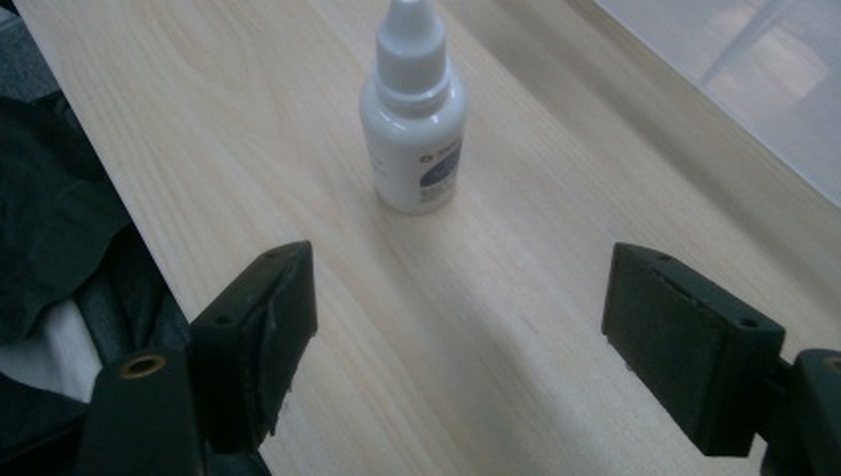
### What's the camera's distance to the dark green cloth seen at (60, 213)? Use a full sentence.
Judging by eye, the dark green cloth seen at (60, 213) is 240 millimetres from the camera.

